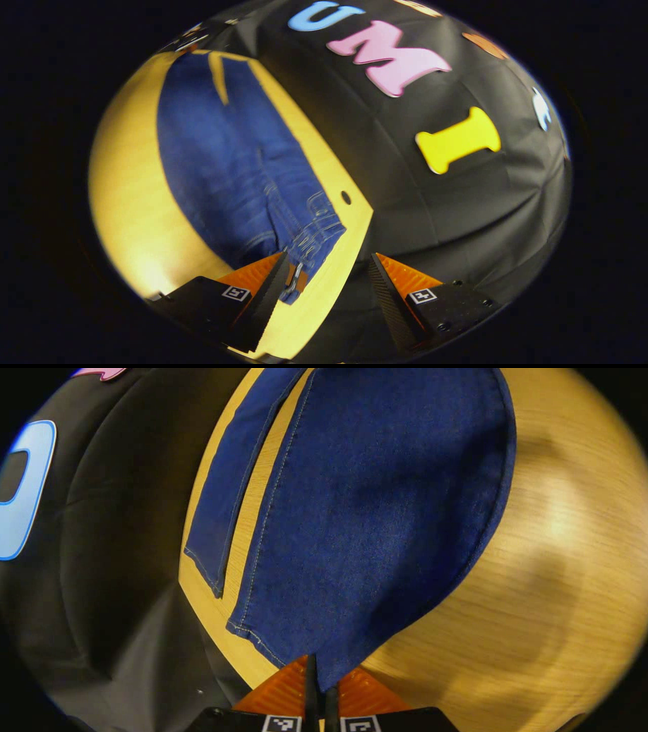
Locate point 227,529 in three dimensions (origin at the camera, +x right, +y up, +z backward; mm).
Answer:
(-107, 26, -232)

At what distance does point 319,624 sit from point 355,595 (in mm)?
34

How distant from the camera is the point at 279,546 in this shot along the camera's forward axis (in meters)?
0.156

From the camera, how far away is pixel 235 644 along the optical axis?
205mm

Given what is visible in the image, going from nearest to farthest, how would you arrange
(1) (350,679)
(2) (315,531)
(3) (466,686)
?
1. (3) (466,686)
2. (1) (350,679)
3. (2) (315,531)

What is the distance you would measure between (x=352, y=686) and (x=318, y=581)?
70 millimetres

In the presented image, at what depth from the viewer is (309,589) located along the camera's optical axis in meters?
0.134

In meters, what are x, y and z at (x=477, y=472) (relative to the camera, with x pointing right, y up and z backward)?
(0.064, 0.037, -0.074)

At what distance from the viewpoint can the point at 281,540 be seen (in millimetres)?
154

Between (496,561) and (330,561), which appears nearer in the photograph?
(496,561)

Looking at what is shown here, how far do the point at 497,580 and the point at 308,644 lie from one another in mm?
115

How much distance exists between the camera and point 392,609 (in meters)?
0.101

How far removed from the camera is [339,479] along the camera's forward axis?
124 millimetres

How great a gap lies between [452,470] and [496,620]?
0.249 feet

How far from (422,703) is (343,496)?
0.136 m

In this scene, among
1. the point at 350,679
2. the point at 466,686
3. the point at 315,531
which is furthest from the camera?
the point at 315,531

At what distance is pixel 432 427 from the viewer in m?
0.086

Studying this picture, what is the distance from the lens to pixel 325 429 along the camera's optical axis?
13.4 cm

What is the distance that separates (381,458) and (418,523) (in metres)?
0.045

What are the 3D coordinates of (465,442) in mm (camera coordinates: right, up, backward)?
(63, 54, -75)

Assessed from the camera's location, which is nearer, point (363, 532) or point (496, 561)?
point (496, 561)

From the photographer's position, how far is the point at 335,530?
0.124 meters
